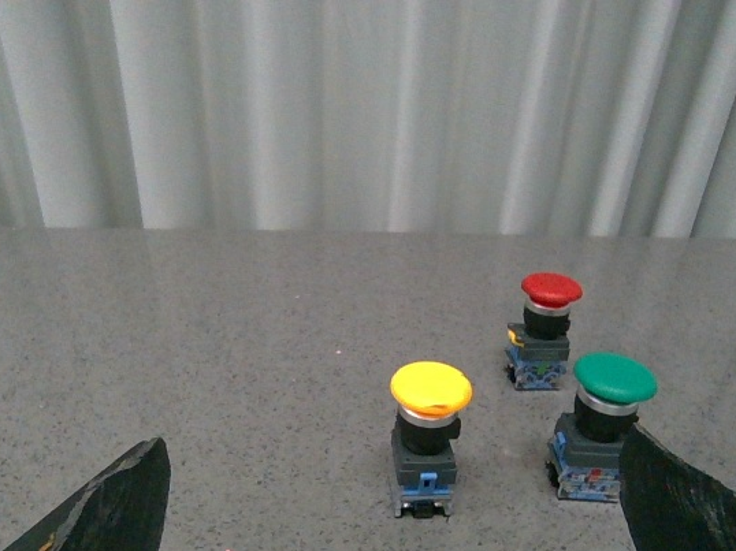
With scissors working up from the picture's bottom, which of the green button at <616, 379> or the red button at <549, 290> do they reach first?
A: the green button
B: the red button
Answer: A
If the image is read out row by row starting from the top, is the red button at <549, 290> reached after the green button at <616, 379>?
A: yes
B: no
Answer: B
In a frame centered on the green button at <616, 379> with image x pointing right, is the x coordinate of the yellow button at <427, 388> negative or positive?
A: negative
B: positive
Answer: A
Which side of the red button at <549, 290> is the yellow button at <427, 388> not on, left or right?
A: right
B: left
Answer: A
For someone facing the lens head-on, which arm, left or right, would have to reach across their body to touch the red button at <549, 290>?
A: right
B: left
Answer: A
